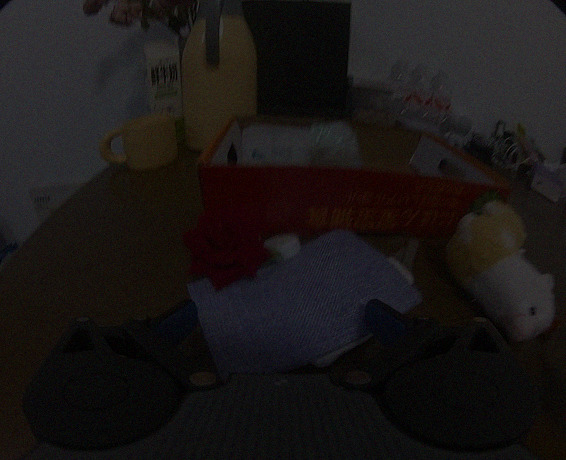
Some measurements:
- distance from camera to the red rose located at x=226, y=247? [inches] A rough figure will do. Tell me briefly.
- Roughly 6 inches from the viewpoint.
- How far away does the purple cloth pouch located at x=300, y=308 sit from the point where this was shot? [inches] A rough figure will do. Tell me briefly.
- Depth: 6 inches.
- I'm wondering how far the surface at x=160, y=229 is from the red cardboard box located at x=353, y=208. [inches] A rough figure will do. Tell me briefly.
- Somewhere around 7 inches.
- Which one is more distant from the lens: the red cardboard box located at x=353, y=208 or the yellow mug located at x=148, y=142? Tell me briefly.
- I think the yellow mug.
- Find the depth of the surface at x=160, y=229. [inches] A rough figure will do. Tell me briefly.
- It's about 10 inches away.
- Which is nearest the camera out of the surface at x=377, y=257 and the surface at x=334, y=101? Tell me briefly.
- The surface at x=377, y=257 is nearer the lens.
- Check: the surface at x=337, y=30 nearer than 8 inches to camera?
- nope
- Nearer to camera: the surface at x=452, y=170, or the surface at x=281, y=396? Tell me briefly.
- Going with the surface at x=281, y=396.
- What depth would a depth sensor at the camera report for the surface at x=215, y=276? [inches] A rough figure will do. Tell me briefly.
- 6 inches or so.
